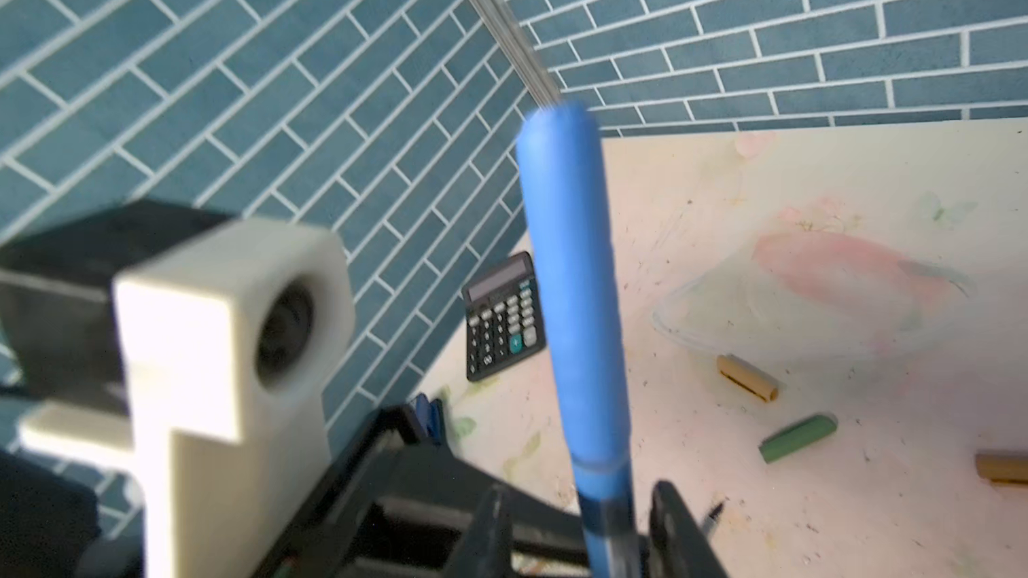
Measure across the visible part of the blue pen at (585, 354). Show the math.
Real size ≈ 1.1 cm
Endpoints: (551, 359), (621, 350)
Size in the image = √((621 - 551)² + (359 - 350)²) = 71 px
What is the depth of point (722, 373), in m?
0.423
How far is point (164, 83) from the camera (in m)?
0.477
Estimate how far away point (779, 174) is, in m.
0.538
